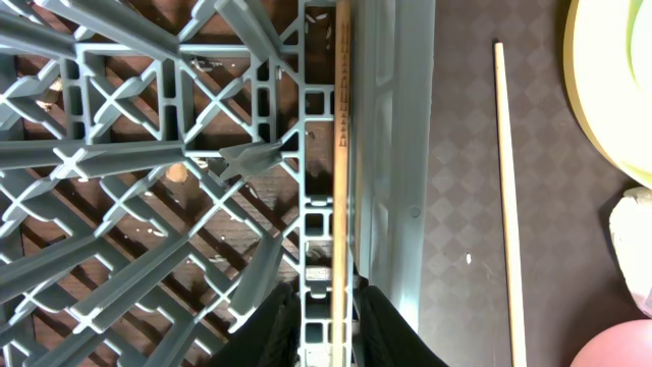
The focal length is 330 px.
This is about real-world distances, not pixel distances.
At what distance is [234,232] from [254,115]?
0.073m

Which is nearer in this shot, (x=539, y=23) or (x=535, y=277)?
(x=539, y=23)

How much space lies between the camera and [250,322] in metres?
0.070

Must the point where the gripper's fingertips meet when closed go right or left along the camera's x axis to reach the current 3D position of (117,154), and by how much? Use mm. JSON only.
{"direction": "left", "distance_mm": 78}

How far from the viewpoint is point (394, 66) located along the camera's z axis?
0.098 metres

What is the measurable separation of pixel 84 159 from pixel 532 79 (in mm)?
222

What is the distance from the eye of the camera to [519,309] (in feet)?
0.701

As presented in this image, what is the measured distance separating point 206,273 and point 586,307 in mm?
240

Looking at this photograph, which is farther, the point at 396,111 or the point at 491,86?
the point at 491,86

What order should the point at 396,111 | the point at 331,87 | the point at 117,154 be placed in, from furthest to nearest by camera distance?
1. the point at 331,87
2. the point at 117,154
3. the point at 396,111

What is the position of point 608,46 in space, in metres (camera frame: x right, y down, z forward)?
(0.155, -0.076, 0.182)

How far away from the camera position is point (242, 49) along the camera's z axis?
0.170m

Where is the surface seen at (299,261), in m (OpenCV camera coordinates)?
(-0.017, 0.045, 0.192)

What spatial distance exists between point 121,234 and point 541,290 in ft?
0.874

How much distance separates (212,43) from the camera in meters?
0.178

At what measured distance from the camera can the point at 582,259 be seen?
0.209 metres

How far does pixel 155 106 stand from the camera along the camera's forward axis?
18.3cm

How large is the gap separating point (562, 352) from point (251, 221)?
0.731 ft

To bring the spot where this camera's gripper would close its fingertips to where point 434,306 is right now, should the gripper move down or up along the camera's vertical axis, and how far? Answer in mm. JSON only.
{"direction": "down", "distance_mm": 45}

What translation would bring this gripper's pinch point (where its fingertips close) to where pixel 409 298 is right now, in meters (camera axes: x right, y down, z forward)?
(0.027, 0.003, 0.010)

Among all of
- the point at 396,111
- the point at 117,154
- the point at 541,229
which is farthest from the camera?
the point at 541,229

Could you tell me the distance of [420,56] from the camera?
0.095 m

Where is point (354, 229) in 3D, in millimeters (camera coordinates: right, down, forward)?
(13, 23, 170)

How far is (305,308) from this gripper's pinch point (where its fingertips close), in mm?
109

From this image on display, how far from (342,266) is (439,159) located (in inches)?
3.36

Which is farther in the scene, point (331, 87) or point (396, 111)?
point (331, 87)

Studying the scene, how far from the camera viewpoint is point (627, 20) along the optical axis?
181 mm
